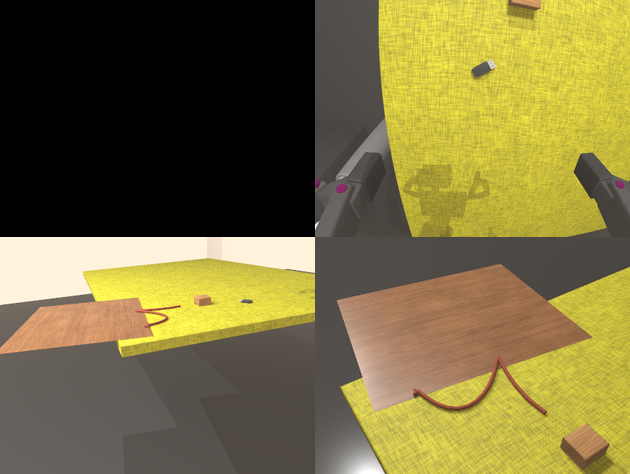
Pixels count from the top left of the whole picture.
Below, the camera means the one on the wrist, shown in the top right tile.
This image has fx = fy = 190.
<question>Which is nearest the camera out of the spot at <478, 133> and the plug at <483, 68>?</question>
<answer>The plug at <483, 68>.</answer>
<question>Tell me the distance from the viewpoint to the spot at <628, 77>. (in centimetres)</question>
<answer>~30.7cm.</answer>
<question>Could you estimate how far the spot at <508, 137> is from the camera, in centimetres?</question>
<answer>~36.0cm.</answer>
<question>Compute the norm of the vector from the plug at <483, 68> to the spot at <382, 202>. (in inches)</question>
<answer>~69.4in.</answer>
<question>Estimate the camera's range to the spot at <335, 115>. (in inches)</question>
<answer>~45.6in.</answer>
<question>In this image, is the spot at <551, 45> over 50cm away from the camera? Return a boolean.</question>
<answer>False</answer>
